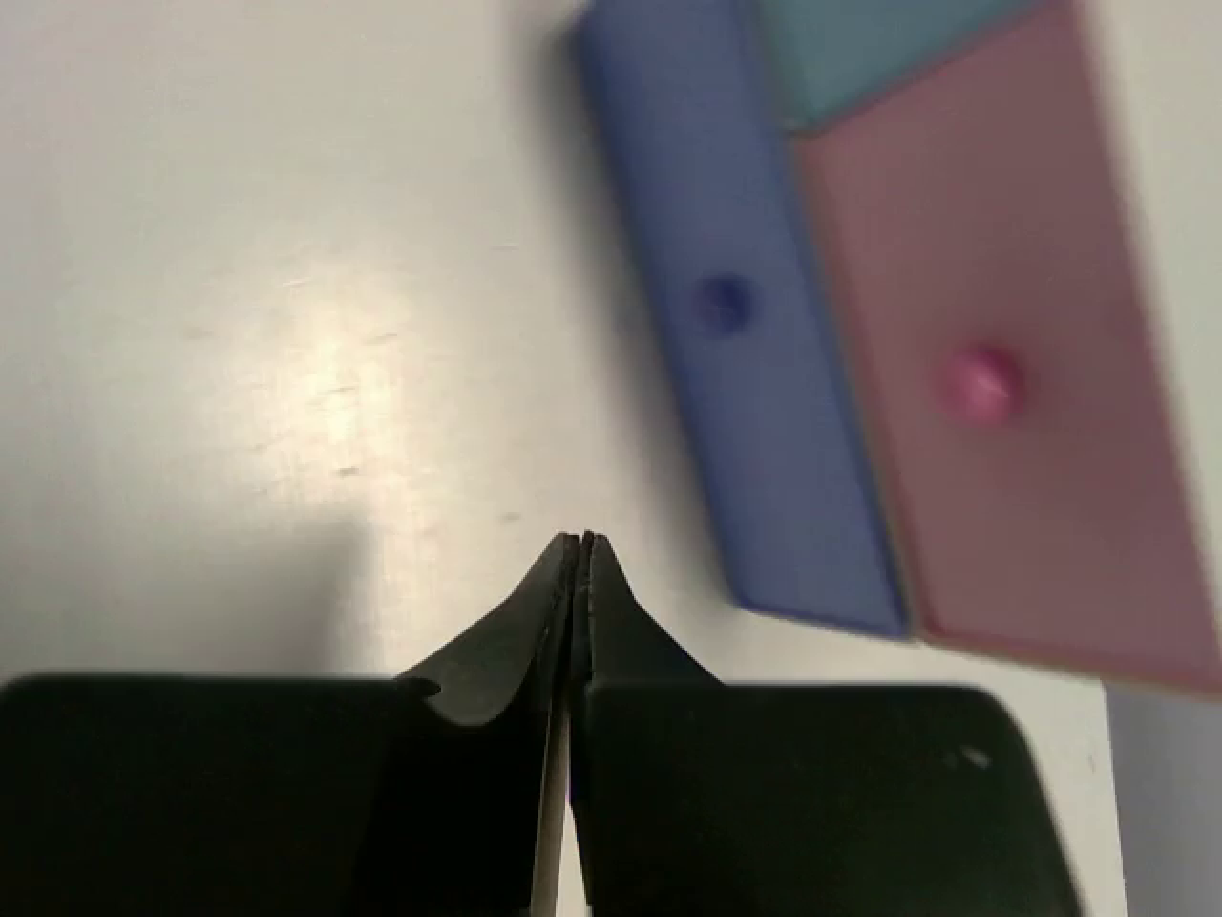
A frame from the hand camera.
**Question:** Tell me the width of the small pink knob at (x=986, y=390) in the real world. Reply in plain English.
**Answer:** 1.7 cm or so.

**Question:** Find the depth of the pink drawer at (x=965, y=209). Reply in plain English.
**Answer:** Looks like 15.8 cm.

